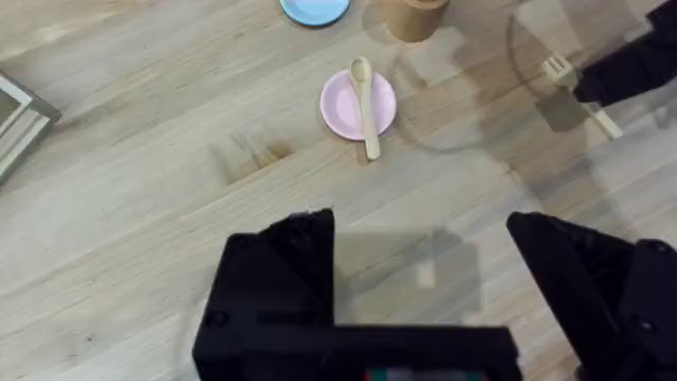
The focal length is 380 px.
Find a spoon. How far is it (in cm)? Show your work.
Location: (364, 90)
Opposite edges: (358, 58), (378, 156)
Size in the image = √((378 - 358)² + (156 - 58)²) = 100 px
Actual size ≈ 10.8 cm
Distance = focal length · actual size / size in the image = 380 · 10.8 / 100 = 41.0 cm
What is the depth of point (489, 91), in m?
0.420
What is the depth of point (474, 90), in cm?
42.0
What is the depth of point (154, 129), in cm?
40.1
